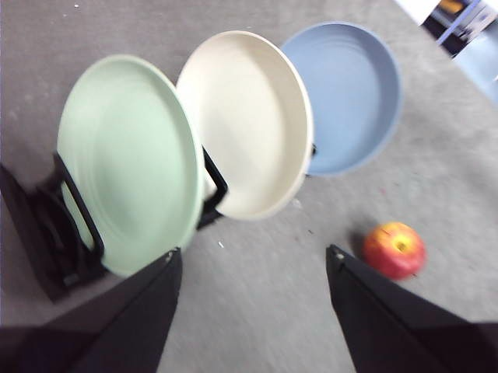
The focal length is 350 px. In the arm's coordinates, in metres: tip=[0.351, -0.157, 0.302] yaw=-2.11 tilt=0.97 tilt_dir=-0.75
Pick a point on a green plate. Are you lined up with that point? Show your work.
Green plate: pixel (129, 159)
Where the gripper would land if lowered vertically: (172, 368)
Gap right in the image ≈ -0.074 m
Gap up in the image ≈ 0.172 m
Image right, in the arm's axes = (cos(yaw), sin(yaw)) = (cos(-2.11), sin(-2.11)) = (-0.513, -0.858)
Image up, in the arm's axes = (-sin(yaw), cos(yaw)) = (0.858, -0.513)
Move = gap right · image right + gap up · image up = -0.074 · (-0.513, -0.858) + 0.172 · (0.858, -0.513) = (0.186, -0.025) m
Target = tip + move = (0.351, -0.157) + (0.186, -0.025) = (0.537, -0.182) m
Distance to move = √(0.186² + (-0.025)²) = 0.188 m
Lined up (within 0.02 m)? 0.188 ≥ 0.02, so no
